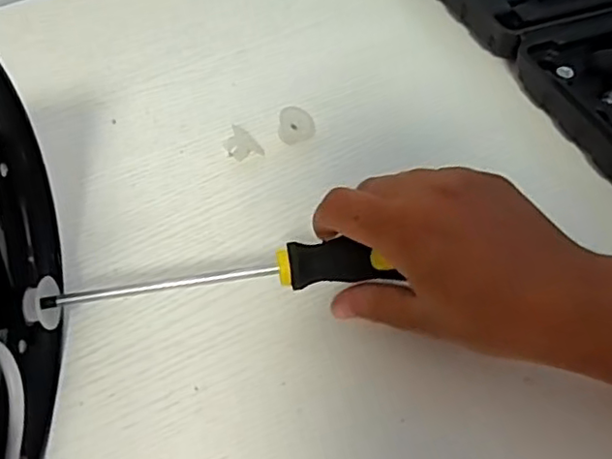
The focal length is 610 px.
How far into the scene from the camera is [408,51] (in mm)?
468

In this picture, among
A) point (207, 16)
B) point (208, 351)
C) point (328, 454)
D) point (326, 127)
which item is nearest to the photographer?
point (328, 454)

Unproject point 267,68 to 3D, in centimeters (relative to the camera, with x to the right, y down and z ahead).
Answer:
(-2.9, -12.1, 44.6)

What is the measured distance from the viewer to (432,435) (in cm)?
29.4

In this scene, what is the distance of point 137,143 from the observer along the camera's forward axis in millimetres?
407

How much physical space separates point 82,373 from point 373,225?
0.168 metres

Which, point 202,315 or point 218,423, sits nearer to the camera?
point 218,423

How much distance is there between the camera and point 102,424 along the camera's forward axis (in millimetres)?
299

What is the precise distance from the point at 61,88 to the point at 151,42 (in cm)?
8.1

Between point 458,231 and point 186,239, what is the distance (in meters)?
0.171

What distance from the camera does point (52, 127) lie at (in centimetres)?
41.6

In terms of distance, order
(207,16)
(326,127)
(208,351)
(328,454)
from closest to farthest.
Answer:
(328,454) → (208,351) → (326,127) → (207,16)

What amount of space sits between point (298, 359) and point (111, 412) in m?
0.093

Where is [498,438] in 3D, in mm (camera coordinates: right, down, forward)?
(87, 94, 296)

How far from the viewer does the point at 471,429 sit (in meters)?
0.296

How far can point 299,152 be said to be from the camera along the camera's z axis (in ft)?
1.298

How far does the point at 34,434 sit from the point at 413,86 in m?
0.327

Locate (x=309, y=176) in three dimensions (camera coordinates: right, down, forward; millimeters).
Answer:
(2, -34, 382)

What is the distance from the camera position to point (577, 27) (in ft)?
1.392

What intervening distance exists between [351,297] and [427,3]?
307mm

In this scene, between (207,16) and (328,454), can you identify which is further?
(207,16)

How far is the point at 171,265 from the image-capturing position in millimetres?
348

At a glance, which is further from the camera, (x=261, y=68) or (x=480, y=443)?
(x=261, y=68)
